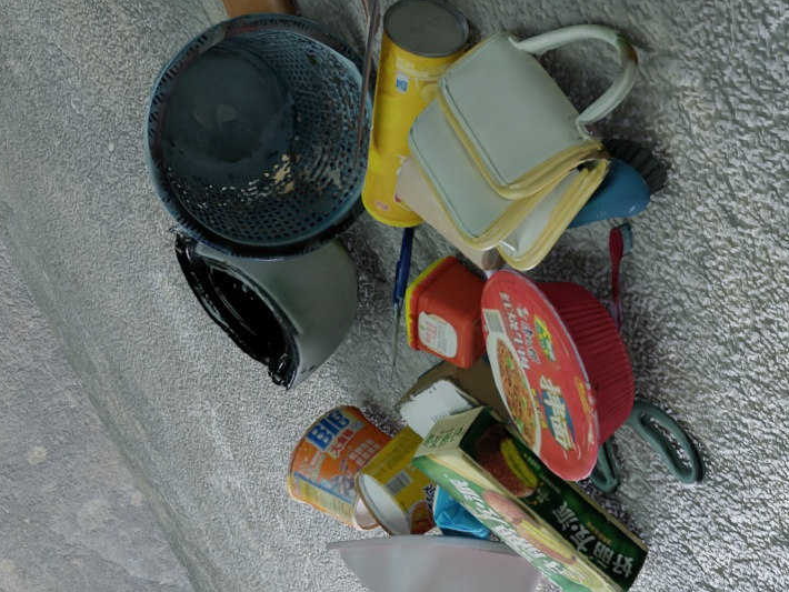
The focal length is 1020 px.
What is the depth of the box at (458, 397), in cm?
110.9
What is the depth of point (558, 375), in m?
0.853
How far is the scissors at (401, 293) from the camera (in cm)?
105.0
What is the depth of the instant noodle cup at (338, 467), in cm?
137.0
